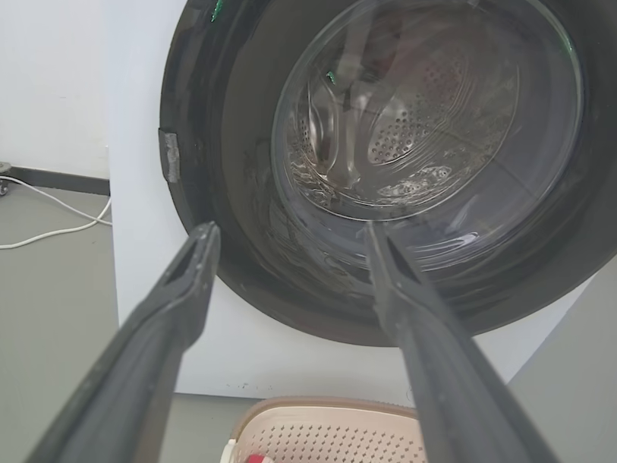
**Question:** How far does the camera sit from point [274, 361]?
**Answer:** 561 mm

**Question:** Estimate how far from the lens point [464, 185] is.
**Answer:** 457 mm

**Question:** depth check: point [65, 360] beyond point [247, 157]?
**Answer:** Yes

